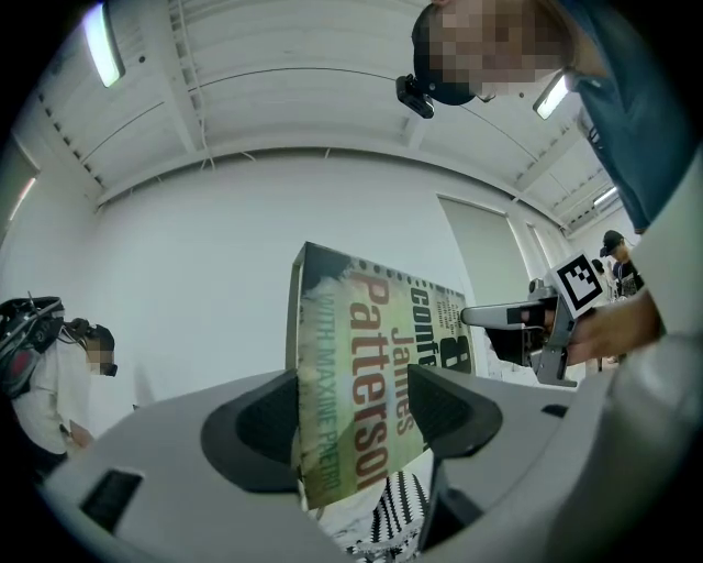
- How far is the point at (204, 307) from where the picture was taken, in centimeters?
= 69.5
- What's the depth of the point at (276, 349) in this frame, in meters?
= 0.704
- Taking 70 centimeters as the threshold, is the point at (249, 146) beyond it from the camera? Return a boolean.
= True
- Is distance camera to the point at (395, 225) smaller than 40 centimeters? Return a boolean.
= False
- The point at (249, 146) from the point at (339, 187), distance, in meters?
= 0.811
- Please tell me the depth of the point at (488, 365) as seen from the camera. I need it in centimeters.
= 77.5
